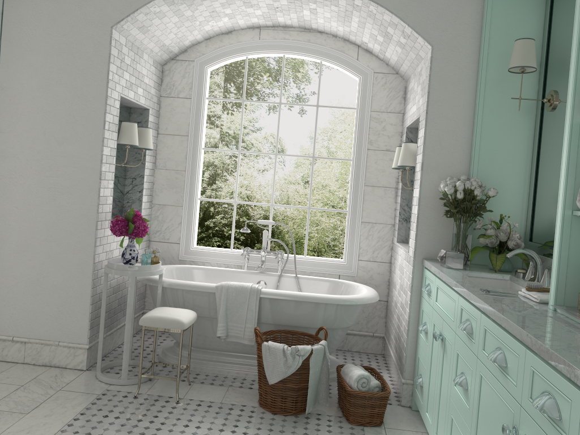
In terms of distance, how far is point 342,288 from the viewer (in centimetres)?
475

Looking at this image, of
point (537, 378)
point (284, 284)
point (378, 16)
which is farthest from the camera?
point (284, 284)

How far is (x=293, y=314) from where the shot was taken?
411 centimetres

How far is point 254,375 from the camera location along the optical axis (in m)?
4.22

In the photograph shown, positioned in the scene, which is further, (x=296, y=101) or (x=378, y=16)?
(x=296, y=101)

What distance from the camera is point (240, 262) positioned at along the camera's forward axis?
5.16m

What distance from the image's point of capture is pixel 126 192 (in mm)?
4934

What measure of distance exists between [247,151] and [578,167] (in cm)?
341

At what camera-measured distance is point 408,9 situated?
3.74 meters

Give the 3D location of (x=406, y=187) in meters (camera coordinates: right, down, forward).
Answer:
(1.05, -0.27, 4.52)

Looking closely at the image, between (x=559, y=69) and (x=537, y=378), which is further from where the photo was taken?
(x=559, y=69)

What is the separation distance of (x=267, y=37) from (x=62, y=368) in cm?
356

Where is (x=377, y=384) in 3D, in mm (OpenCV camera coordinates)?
(621, 1184, 3628)

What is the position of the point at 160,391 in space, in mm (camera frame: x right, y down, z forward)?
(-967, 1296, 3817)

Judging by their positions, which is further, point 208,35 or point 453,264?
point 208,35

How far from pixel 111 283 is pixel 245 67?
2476 mm

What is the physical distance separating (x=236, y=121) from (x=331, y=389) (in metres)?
7.11

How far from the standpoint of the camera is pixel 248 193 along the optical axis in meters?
10.3

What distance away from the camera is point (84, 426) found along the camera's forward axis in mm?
3204

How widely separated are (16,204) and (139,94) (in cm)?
142

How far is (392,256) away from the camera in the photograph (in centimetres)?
503

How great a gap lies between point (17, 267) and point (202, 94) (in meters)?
2.35

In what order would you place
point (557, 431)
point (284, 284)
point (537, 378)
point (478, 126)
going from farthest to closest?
point (284, 284) > point (478, 126) > point (537, 378) > point (557, 431)
